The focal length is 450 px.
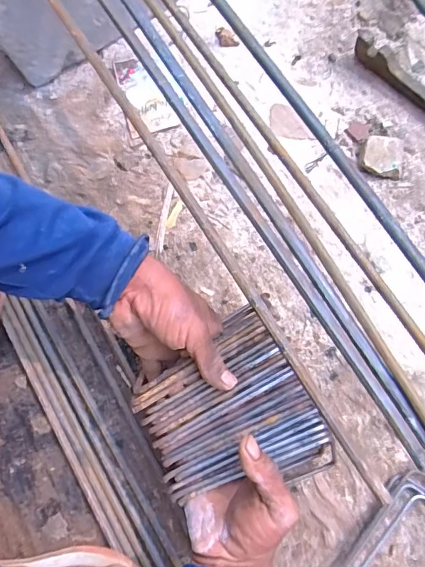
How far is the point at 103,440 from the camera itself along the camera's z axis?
0.46 meters

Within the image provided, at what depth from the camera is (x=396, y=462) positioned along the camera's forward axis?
0.46 m

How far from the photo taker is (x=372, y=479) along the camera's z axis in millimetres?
279

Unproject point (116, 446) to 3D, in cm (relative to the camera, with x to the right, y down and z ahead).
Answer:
(-9.9, 16.8, 45.9)

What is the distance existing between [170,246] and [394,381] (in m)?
0.29

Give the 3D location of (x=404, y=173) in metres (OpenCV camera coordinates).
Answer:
(0.223, -0.129, 0.520)

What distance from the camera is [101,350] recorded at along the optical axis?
0.49 meters

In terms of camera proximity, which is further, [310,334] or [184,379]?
[310,334]

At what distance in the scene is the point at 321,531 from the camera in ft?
1.46

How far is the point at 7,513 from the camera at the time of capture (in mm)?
455

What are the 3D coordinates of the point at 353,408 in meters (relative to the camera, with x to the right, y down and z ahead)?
(0.148, 0.131, 0.468)

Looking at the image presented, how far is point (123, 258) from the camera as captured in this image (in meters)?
0.34

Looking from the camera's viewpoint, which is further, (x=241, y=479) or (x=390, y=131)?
(x=390, y=131)

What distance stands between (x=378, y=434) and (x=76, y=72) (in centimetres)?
57.0

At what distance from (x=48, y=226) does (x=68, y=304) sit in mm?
192

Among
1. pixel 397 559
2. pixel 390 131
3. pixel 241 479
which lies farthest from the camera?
pixel 390 131

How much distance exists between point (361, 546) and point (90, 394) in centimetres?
30.7

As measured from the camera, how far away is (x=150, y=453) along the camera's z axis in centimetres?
45.4

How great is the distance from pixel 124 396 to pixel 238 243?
0.694ft

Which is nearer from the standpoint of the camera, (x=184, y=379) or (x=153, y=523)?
(x=184, y=379)

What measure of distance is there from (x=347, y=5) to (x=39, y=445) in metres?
0.66

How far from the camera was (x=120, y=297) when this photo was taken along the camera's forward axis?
1.148 ft

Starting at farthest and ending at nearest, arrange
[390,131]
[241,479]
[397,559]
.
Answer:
[390,131] → [397,559] → [241,479]
